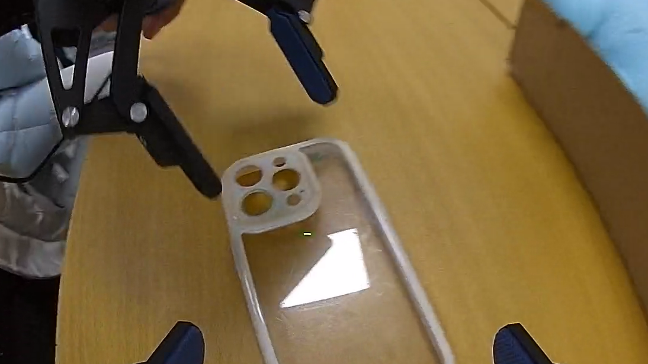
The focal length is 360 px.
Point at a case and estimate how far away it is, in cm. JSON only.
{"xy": [352, 340], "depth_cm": 16.1}
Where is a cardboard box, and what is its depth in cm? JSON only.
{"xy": [602, 107], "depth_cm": 19.7}
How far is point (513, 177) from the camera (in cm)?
21.4
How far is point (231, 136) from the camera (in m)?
0.23
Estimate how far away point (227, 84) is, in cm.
26.2
